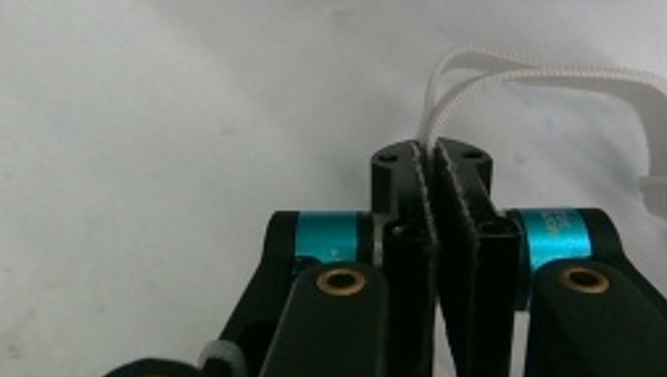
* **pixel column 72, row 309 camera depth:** 12.9 cm
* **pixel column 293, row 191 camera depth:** 12.9 cm
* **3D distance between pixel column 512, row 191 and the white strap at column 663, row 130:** 3.4 cm
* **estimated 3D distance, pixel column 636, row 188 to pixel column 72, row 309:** 12.7 cm
